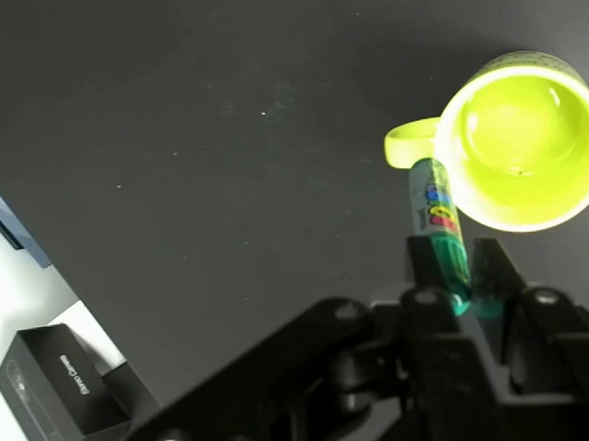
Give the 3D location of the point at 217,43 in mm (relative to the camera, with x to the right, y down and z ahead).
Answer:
(-56, -131, 421)

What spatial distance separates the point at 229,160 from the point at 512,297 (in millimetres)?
347

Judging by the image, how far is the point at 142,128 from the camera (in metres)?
0.47

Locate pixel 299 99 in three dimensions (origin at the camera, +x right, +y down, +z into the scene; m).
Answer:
(0.004, -0.089, 0.411)

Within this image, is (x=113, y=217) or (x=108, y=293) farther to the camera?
(x=108, y=293)

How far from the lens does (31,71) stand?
496mm

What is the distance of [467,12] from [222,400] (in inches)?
12.67

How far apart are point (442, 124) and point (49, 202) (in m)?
0.40

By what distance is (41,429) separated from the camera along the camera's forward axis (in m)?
0.84

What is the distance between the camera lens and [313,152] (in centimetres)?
42.4

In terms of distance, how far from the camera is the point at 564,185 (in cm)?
30.2

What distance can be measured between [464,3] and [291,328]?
299 millimetres

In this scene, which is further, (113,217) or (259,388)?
(113,217)

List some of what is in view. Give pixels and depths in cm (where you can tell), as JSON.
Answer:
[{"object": "cup", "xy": [528, 201], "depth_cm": 31.2}, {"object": "marker", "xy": [431, 196]}]

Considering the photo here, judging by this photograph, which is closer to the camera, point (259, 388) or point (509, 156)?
point (259, 388)

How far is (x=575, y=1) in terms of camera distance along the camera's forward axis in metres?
0.32

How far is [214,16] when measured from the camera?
0.41 m

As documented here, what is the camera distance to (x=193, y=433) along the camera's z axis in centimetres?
8.9
